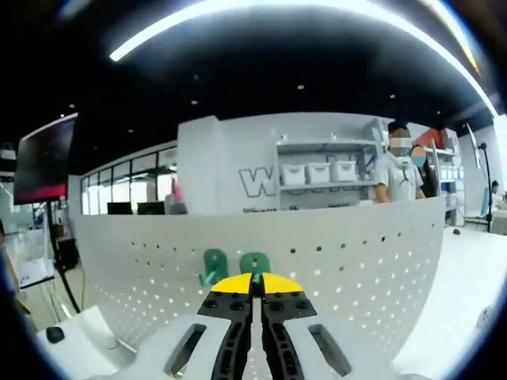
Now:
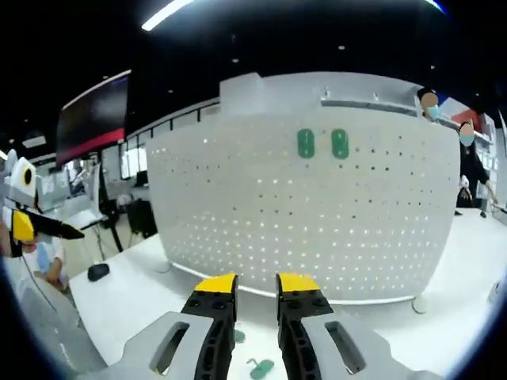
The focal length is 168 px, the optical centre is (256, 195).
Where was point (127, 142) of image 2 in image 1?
[89, 177]
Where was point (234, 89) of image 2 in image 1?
[193, 133]
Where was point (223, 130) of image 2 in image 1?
[124, 235]
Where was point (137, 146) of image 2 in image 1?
[98, 183]
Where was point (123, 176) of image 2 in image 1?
[84, 213]
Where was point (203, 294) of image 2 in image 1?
on the gripper
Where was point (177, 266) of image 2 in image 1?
[124, 344]
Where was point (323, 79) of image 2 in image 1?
[281, 121]
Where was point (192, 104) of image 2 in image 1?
[151, 146]
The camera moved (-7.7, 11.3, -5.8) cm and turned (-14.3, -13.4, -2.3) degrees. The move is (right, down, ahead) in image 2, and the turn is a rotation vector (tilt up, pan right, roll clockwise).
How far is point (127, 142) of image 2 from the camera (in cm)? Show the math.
Same point in image 1: (89, 177)
Lens distortion: too large to triangulate
Depth by eye ~ 453.5 cm
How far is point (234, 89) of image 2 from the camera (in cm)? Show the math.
Same point in image 1: (193, 133)
Lens distortion: too large to triangulate
Depth by eye ~ 255.5 cm
